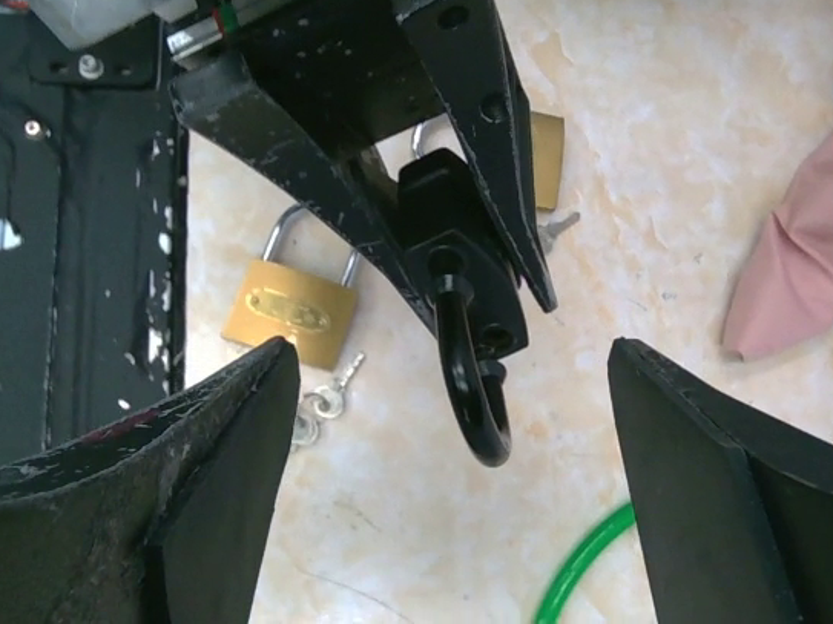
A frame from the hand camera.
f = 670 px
Measured left/right from the fingertips, the brass padlock seen at (292, 305) sits 10.3 centimetres left.
Counting only the direction the gripper points, the brass padlock seen at (292, 305) is ahead of the jaw tips by 15.0 centimetres.
